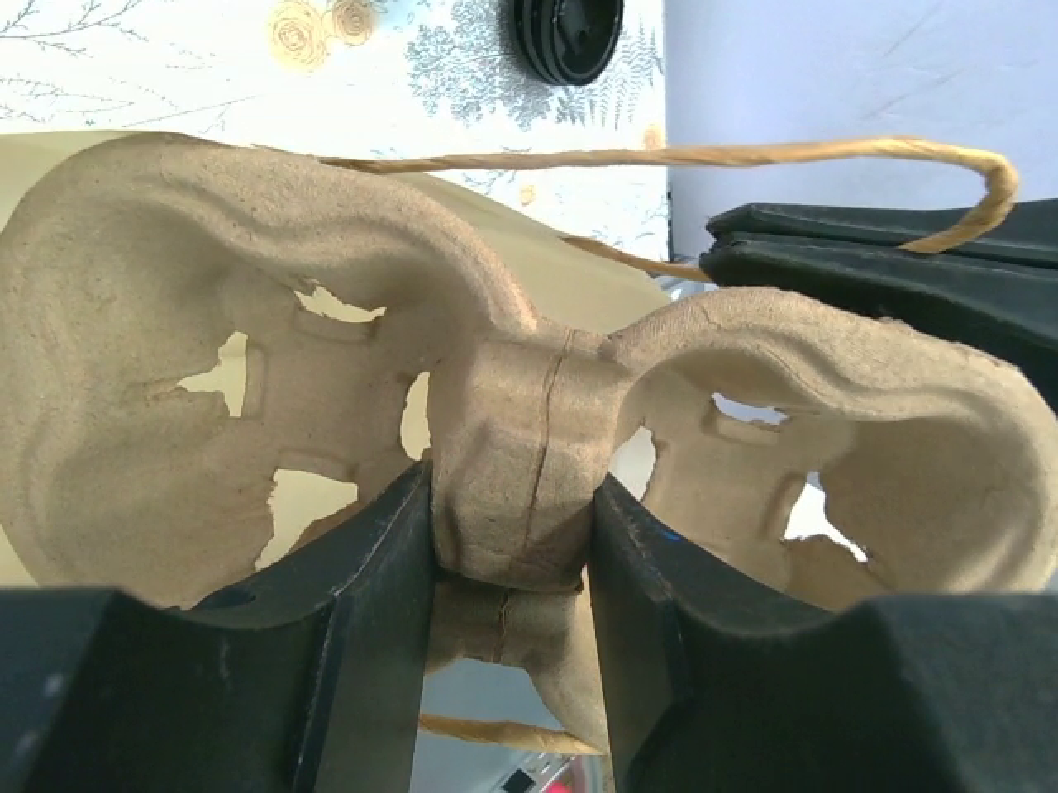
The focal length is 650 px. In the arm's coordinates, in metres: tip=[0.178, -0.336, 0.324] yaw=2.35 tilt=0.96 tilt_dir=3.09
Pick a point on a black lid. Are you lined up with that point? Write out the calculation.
Black lid: at (567, 37)
Going straight down, the gripper lands at: (109, 323)
Error right in the image ≈ 0.314 m
Error up in the image ≈ 0.182 m
Image right, in the arm's axes = (cos(yaw), sin(yaw)) = (cos(2.35), sin(2.35)) = (-0.703, 0.711)
Image up, in the arm's axes = (-sin(yaw), cos(yaw)) = (-0.711, -0.703)
Move = error right × image right + error up × image up = 0.314 × (-0.703, 0.711) + 0.182 × (-0.711, -0.703) = (-0.350, 0.095) m
Goal = tip + move = (0.178, -0.336) + (-0.350, 0.095) = (-0.172, -0.241) m
Length of the move = √((-0.350)² + 0.095²) = 0.363 m
Lined up (within 0.02 m)? 0.363 ≥ 0.02, so no
